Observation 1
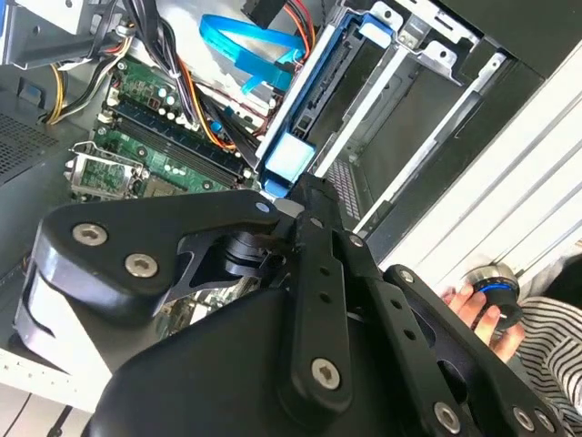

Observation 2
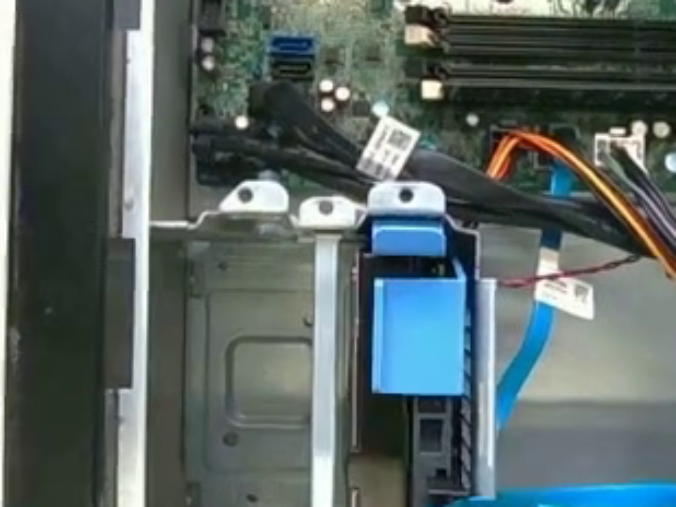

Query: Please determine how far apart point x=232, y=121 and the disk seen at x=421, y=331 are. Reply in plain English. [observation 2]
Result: Just about 0.166 metres.
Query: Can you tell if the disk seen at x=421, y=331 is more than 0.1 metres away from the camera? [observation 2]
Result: Yes.
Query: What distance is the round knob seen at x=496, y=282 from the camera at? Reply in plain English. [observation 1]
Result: It's roughly 0.431 metres from the lens.
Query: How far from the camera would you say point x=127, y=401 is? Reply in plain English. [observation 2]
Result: Maybe 0.188 metres.
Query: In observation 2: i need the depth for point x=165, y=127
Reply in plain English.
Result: Estimated at 0.280 metres.
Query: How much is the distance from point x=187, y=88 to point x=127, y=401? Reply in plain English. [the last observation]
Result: roughly 0.163 metres
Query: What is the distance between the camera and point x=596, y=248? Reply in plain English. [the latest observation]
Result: 0.296 metres from the camera.
